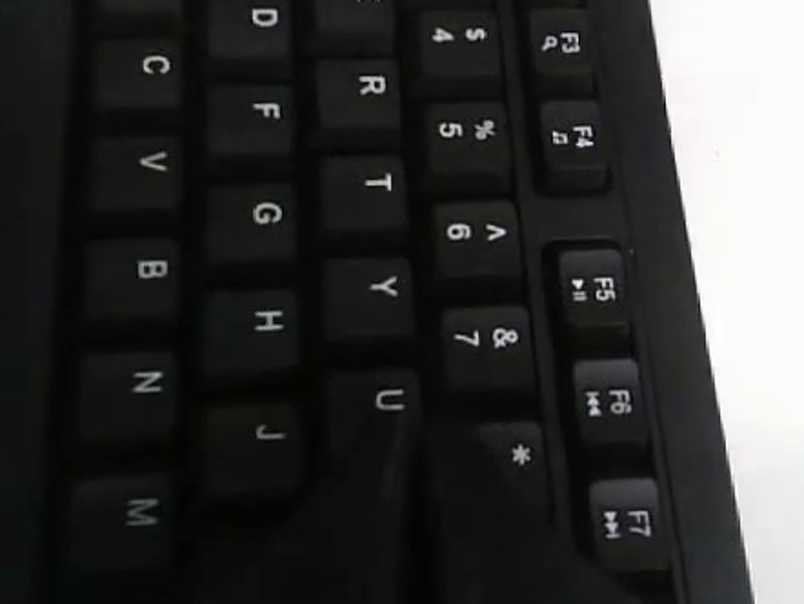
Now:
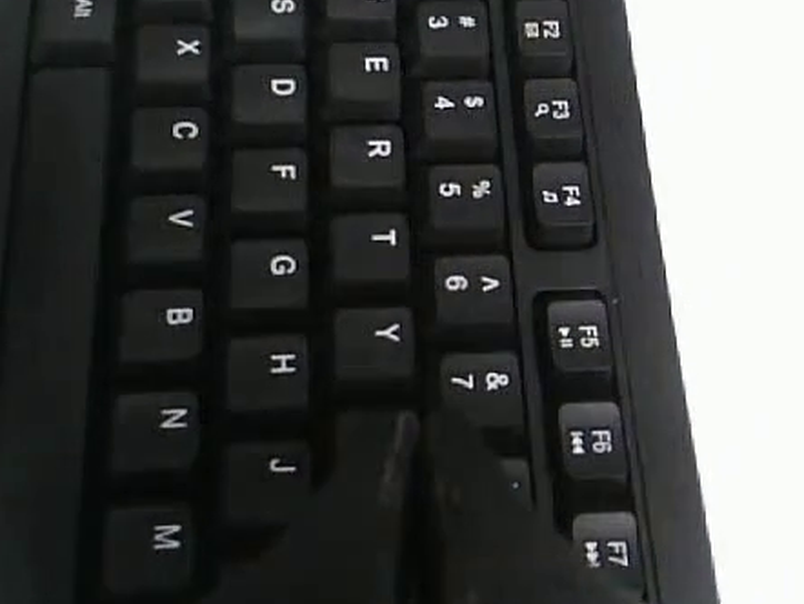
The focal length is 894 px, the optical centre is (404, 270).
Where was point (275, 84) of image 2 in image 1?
[256, 14]
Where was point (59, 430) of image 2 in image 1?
[18, 395]
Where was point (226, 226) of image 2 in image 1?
[203, 169]
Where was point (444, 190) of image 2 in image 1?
[444, 130]
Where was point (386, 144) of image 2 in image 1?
[380, 80]
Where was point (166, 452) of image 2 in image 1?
[139, 416]
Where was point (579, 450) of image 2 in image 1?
[595, 411]
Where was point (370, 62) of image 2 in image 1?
out of view
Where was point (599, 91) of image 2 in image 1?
[610, 23]
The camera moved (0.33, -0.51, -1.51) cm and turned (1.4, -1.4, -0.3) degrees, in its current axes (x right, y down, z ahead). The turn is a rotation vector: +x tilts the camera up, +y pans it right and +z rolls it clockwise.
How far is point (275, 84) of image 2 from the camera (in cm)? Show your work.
Same point in image 1: (256, 14)
Lens distortion: small
Corrected for the turn = (256, 14) rotated by (-1.4, 1.4, 0.3) degrees = (281, 38)
Disparity in y = 38 − 84 = -46 px
Pixels from centre = 38 − 270 = -232 px
Depth = (focal length × move down − pixels from centre × move ahead) ÷ disparity = (894 × (-0.51) − (-232) × (-1.51)) ÷ (-46) = (-455.94 − 350.32) ÷ (-46) = -806.26 ÷ (-46) = 17.5 cm
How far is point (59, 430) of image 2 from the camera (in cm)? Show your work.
Same point in image 1: (18, 395)
Lens distortion: small
Corrected for the turn = (18, 395) rotated by (-1.4, 1.4, 0.3) degrees = (42, 414)
Disparity in x = 42 − 59 = -17 px
Pixels from centre = 42 − 404 = -362 px
Depth = (focal length × move right − pixels from centre × move ahead) ÷ disparity = (894 × 0.33 − (-362) × (-1.51)) ÷ (-17) = (295.02 − 546.62) ÷ (-17) = -251.6 ÷ (-17) = 14.8 cm
